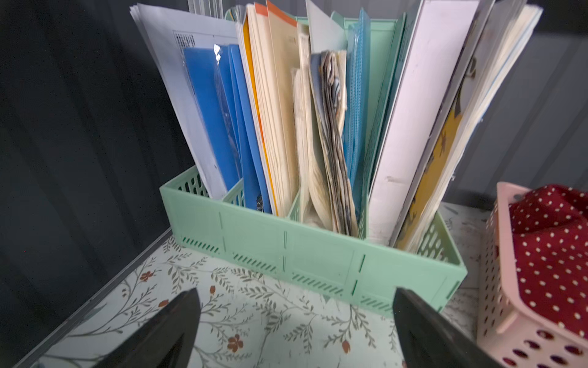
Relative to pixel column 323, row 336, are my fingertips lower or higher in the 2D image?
higher

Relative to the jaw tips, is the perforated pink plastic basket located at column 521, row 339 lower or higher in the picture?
lower

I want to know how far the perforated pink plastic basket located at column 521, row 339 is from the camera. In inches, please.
6.6

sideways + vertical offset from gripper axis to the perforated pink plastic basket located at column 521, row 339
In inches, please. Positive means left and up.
(-7.3, -3.6)

